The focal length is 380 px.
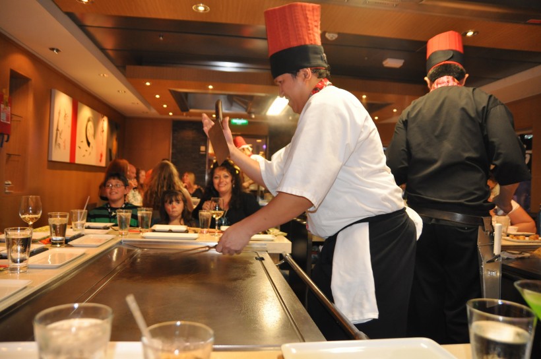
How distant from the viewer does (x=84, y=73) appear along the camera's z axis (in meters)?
5.27

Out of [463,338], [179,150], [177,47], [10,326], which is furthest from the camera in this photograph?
[179,150]

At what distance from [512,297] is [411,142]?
2.95 ft

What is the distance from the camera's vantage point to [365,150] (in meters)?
1.23

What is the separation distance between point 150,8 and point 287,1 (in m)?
1.17

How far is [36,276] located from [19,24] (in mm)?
3627

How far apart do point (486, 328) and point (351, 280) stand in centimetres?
73

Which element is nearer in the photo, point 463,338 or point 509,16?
point 463,338

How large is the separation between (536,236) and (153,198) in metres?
2.96

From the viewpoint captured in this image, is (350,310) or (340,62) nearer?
(350,310)

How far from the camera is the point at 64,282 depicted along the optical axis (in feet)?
3.28

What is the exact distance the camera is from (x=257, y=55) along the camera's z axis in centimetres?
497

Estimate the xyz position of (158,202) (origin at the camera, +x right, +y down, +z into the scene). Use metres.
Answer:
(-1.03, 0.22, 3.50)

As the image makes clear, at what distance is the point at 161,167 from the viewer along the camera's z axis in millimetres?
3525

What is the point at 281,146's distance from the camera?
9.07 m

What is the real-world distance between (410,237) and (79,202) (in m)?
6.12

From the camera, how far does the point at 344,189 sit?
1225mm

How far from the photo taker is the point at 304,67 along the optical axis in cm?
130

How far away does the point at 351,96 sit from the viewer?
119 cm

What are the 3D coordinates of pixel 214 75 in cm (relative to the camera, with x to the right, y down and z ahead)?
(-75, -138, 507)

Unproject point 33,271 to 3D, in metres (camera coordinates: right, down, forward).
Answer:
(-0.64, 0.25, 1.03)

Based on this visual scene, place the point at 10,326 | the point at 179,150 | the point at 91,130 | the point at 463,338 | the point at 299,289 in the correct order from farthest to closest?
the point at 179,150
the point at 91,130
the point at 299,289
the point at 463,338
the point at 10,326
